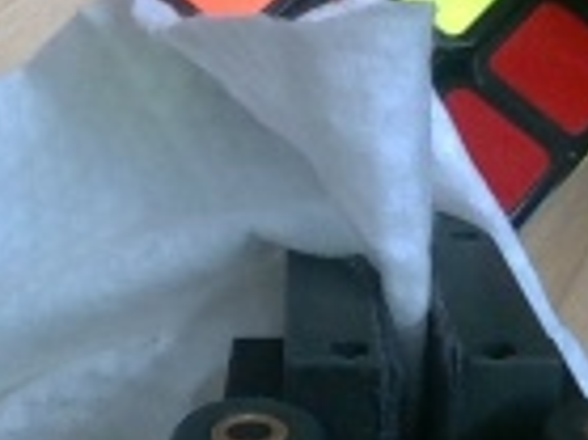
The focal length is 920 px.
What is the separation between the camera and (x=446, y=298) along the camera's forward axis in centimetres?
7.0

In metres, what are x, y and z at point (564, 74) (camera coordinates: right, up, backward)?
(0.033, 0.018, -0.113)

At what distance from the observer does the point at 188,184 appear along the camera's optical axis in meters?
0.085

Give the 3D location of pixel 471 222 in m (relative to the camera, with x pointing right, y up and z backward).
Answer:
(0.017, 0.000, -0.090)

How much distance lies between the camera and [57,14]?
17.2 cm

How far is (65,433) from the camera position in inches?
3.75

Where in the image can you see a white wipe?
(99,277)

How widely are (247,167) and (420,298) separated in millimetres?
20

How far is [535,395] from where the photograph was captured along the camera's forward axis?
0.061m

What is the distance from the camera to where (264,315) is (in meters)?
0.083

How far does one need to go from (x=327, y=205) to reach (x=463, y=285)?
0.012m

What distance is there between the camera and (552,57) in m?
0.113

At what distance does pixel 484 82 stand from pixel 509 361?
0.187 ft

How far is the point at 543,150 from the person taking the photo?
0.108m
